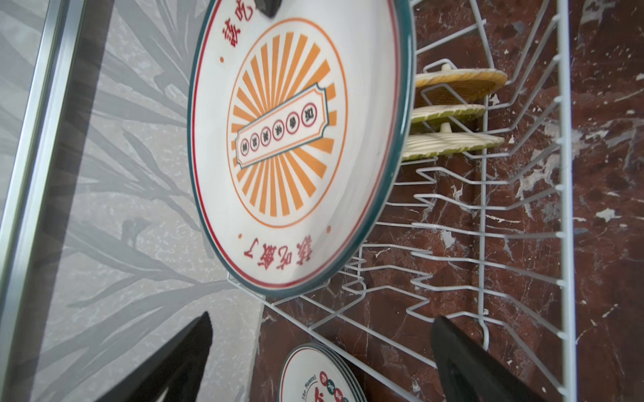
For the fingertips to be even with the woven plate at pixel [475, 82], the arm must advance 0.14 m.
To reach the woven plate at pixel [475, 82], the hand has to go right.
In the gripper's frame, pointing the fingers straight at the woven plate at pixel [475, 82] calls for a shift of 0.12 m to the right and 0.08 m up.
